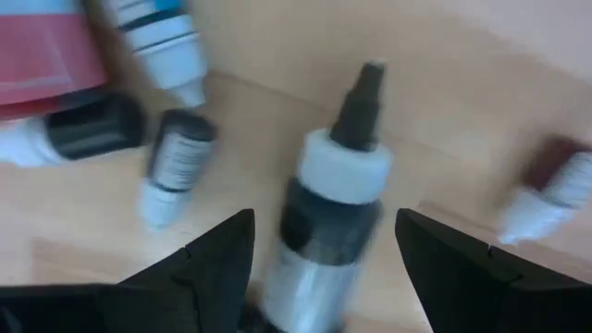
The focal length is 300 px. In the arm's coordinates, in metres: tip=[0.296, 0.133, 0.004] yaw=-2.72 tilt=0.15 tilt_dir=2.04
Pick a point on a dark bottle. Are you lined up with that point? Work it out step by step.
Dark bottle: pixel (326, 217)
Where the gripper would land: (325, 219)
Gap right in the image: about -0.001 m
Gap up in the image: about 0.009 m
Image right, in the arm's axes = (cos(yaw), sin(yaw)) = (cos(-2.72), sin(-2.72)) = (-0.912, -0.409)
Image up, in the arm's axes = (-sin(yaw), cos(yaw)) = (0.409, -0.912)
Move = gap right * image right + gap up * image up = -0.001 * (-0.912, -0.409) + 0.009 * (0.409, -0.912) = (0.005, -0.008) m
Target = tip + move = (0.296, 0.133) + (0.005, -0.008) = (0.301, 0.125) m
Length of the move = sqrt(0.005^2 + (-0.008)^2) = 0.009 m
Lined up (within 0.02 m)? 0.009 < 0.02, so yes
